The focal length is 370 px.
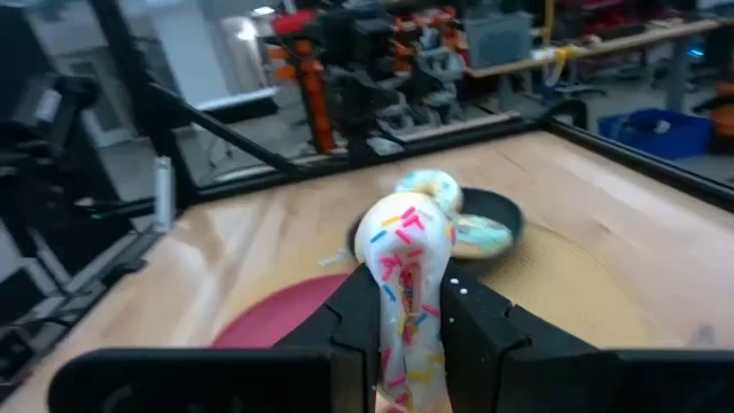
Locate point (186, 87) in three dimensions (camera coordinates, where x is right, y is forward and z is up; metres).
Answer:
(-2.233, 4.503, 1.479)

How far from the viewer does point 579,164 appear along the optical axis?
1.786 feet

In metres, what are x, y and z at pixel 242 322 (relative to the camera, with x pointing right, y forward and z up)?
(-0.114, 0.334, -0.102)

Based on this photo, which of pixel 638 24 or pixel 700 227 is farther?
pixel 638 24

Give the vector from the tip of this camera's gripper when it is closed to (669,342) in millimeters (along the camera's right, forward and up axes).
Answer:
(196, 145, -73)

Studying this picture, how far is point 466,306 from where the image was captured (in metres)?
0.075

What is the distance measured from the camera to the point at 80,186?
736 mm

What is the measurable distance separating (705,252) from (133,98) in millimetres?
834

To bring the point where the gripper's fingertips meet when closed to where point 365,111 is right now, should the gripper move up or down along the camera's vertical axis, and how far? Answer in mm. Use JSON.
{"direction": "up", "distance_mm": 148}

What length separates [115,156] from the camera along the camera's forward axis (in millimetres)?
3888

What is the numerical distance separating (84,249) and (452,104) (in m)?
2.691

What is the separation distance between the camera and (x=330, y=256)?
451 millimetres

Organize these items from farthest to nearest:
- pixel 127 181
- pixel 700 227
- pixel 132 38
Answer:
pixel 127 181
pixel 132 38
pixel 700 227

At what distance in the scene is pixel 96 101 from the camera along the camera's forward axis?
88.7cm

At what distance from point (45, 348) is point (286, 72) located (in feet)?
8.173

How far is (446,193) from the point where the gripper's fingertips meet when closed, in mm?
352

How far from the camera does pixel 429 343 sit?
8.6cm

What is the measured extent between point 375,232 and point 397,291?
15 mm

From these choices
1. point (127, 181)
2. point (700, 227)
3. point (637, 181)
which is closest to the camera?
point (700, 227)

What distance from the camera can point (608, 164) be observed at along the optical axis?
525 mm

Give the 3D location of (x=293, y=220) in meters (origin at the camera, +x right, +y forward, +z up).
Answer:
(-0.119, 0.578, -0.018)

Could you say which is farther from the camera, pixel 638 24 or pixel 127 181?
pixel 127 181

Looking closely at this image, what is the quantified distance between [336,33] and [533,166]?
36.2 cm

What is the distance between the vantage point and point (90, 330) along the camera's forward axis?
41.6 cm

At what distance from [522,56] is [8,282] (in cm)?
314.4

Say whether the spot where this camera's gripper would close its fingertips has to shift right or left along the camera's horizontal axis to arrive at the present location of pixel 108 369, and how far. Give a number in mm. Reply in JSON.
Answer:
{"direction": "left", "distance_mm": 35}

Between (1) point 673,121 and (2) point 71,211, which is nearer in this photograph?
(2) point 71,211
